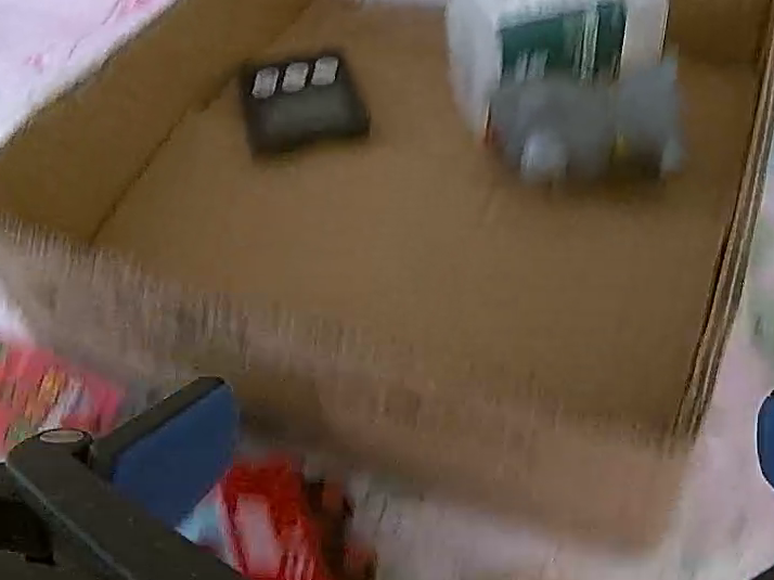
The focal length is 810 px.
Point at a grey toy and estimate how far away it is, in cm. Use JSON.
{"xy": [555, 128], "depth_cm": 28.3}
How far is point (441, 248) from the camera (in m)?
0.297
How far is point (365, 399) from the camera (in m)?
0.201
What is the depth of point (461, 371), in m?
0.261
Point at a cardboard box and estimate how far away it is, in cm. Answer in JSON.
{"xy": [488, 338], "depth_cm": 26.9}
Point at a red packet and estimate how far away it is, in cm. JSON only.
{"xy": [13, 391], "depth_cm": 25.8}
